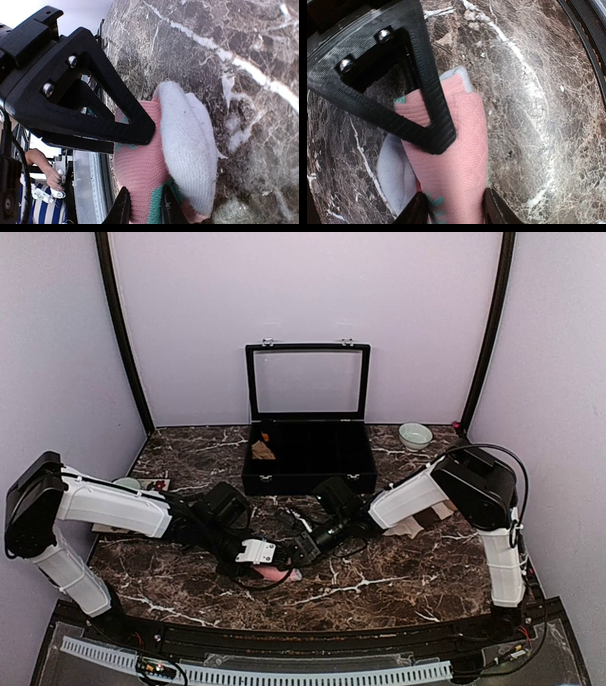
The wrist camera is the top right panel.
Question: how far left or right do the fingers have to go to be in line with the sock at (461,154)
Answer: right 2 millimetres

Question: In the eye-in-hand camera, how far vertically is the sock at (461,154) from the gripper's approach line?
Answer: up 34 millimetres

